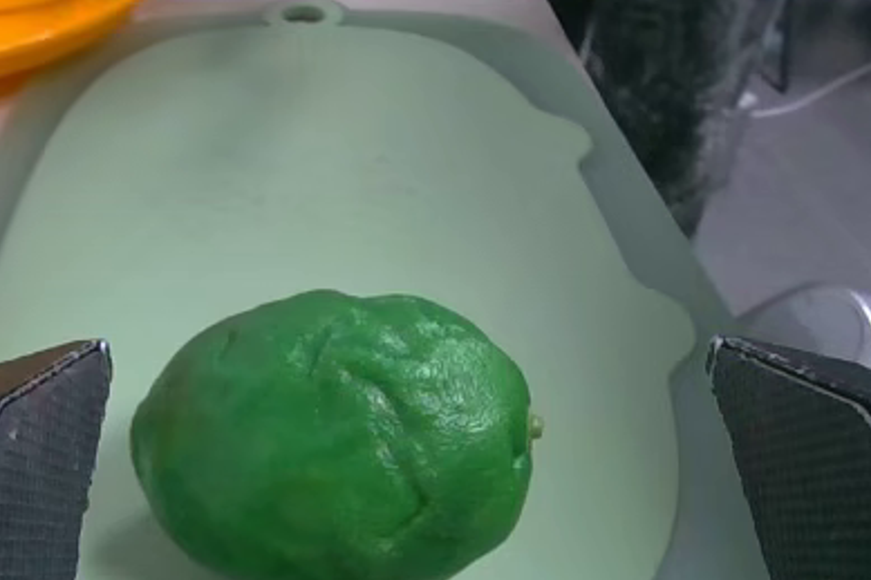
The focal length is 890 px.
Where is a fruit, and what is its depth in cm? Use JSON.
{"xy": [334, 442], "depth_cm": 13.4}
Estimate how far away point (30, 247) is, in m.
0.247
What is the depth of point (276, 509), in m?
0.136
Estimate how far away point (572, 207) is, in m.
0.268
